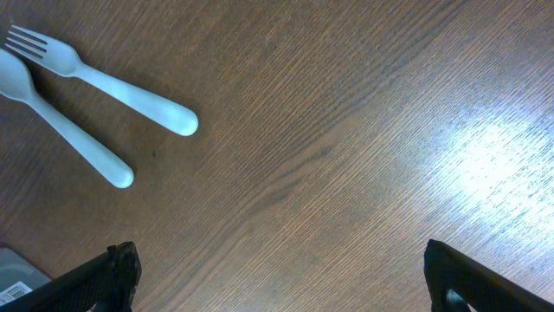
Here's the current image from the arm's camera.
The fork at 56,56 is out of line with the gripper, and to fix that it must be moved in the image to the right.
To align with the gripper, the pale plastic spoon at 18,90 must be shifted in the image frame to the right.
